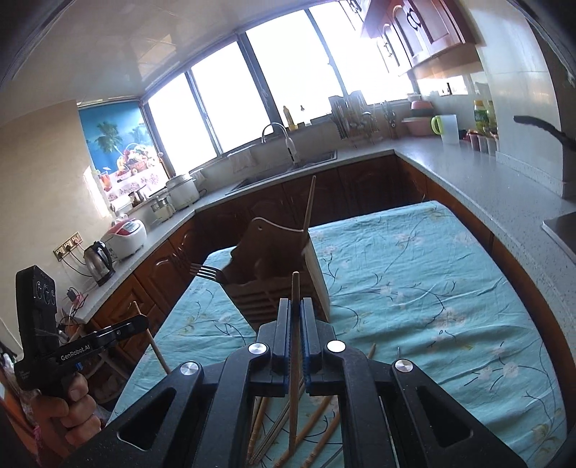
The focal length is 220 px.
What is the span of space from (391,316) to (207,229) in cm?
151.7

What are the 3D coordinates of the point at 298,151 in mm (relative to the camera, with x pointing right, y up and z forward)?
(44, 757, 1637)

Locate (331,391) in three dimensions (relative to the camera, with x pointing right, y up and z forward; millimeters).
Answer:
(14, -52, 67)

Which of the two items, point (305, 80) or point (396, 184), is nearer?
point (396, 184)

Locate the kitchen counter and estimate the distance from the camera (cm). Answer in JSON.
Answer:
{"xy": [468, 173], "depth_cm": 50.7}

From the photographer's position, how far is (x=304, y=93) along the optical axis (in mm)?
1571

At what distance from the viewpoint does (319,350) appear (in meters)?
0.078

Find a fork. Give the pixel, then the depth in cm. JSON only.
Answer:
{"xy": [207, 272], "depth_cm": 31.3}

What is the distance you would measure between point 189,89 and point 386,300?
2448 mm

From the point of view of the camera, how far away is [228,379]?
2.40 inches

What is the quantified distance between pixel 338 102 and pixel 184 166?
1.730m

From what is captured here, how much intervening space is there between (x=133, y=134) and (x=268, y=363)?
257.2 cm

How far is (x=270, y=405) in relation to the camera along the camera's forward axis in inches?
9.77

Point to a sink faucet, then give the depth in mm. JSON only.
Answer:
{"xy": [284, 139], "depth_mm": 1636}

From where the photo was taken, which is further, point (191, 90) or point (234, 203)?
point (191, 90)

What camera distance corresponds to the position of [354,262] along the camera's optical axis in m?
0.460

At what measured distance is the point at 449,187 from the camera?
1.613 ft

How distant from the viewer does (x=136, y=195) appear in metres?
1.550

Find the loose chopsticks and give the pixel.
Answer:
(324, 439)

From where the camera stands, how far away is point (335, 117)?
1.346 m

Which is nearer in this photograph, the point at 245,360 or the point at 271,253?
the point at 245,360
